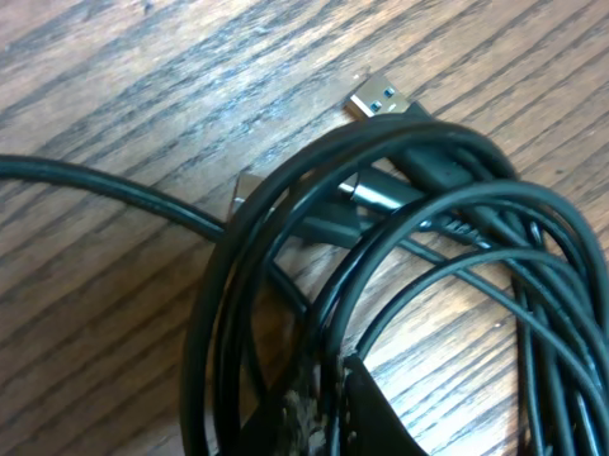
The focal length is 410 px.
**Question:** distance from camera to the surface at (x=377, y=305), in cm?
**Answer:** 11cm

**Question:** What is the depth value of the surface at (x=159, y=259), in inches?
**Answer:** 4in

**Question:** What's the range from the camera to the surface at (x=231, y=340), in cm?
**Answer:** 10cm

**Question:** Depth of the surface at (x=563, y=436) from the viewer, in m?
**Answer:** 0.11m

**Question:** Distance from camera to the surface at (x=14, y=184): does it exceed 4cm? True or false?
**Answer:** true

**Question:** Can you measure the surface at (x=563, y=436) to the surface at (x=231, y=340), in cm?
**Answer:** 10cm

